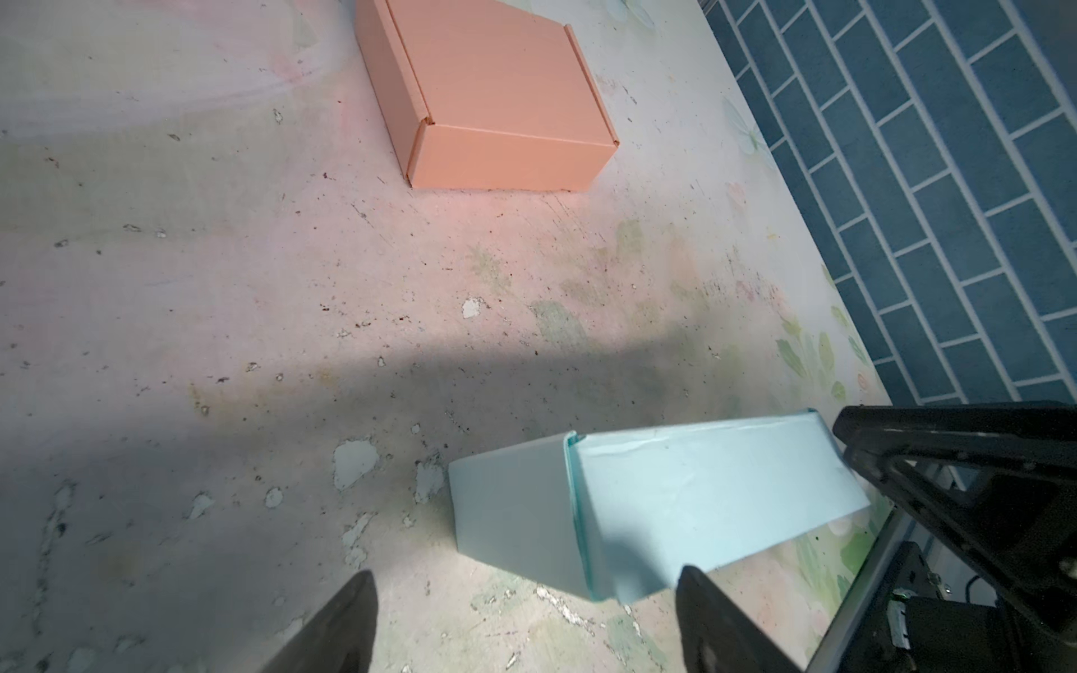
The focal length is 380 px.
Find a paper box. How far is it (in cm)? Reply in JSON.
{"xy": [596, 512], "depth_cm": 10.3}
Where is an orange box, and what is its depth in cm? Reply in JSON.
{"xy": [495, 115], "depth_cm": 21.9}
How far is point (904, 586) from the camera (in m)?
0.359
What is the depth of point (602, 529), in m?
0.101
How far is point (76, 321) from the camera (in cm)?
14.2
